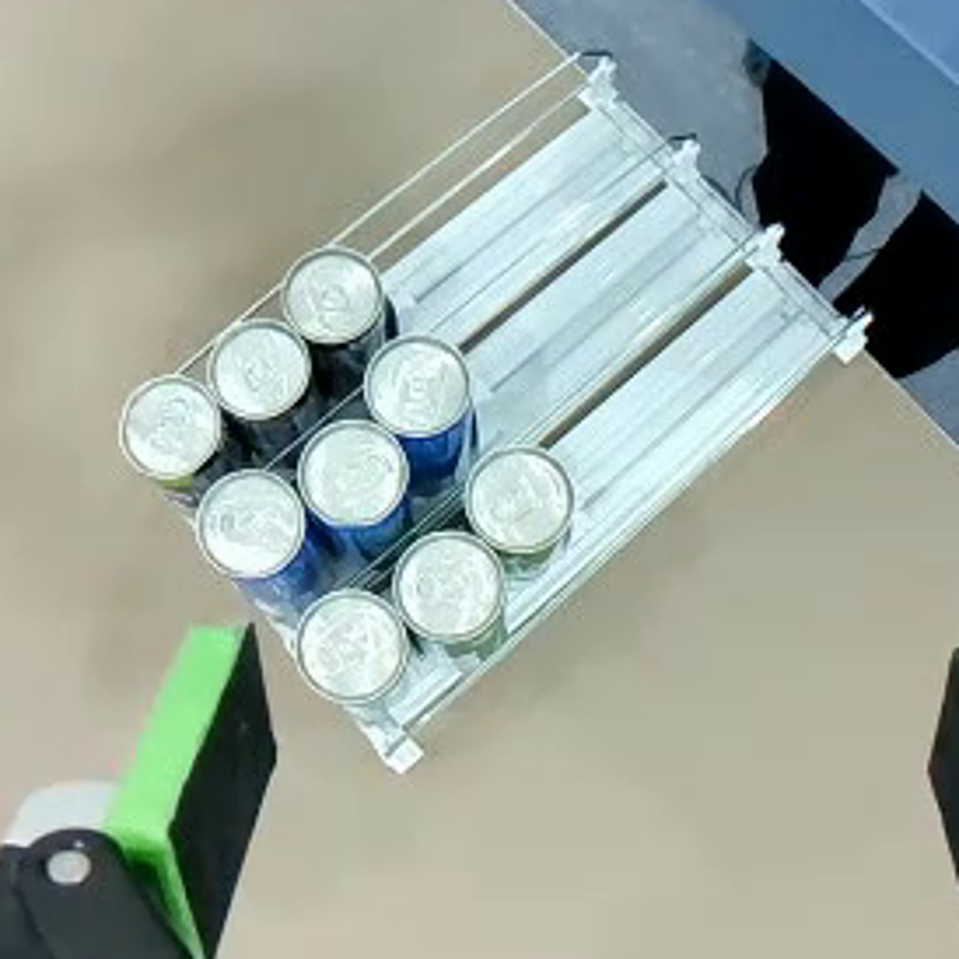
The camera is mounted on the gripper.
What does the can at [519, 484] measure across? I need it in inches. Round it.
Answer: 2
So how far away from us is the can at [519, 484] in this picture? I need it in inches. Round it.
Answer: 23
